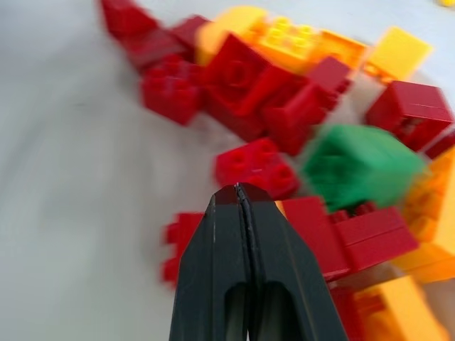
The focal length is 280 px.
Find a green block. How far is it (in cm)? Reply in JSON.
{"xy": [357, 163], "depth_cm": 11.6}
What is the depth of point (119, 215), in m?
0.127
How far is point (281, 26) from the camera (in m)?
0.174
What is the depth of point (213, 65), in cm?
14.5
